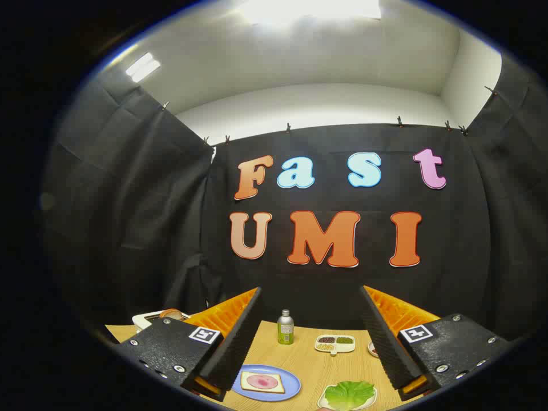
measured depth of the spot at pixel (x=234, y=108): 2.18 m.
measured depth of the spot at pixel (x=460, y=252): 0.57 m.
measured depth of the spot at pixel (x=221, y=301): 1.17 m.
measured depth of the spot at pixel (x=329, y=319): 0.78 m.
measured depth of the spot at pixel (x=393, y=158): 0.91 m.
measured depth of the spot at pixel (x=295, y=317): 0.86 m.
